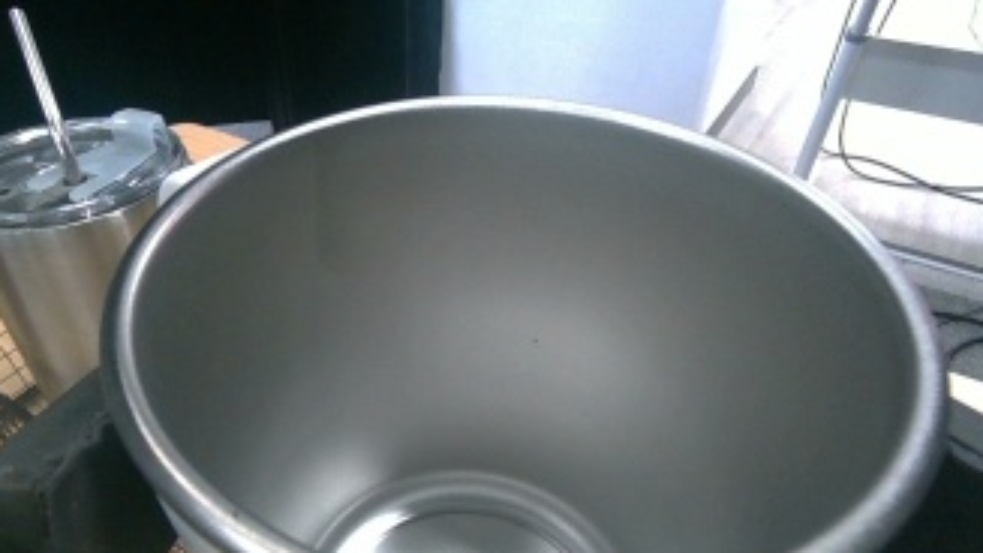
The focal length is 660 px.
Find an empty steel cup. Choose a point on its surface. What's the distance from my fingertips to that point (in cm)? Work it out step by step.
Where the fingertips would meet: pixel (480, 368), depth ≈ 11.2 cm
Empty steel cup: pixel (530, 407), depth ≈ 13.7 cm
Forward = object depth - fingertip depth = 13.7 - 11.2 = 2.5 cm
Right of the fingertips ≈ 1.2 cm
Down from the fingertips ≈ 1.0 cm
Distance = √(forward² + right² + down²) = √(2.5² + 1.2² + 1.0²) = 2.9 cm
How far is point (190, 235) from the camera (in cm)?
8.3
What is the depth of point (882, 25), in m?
1.551
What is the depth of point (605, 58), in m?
1.655
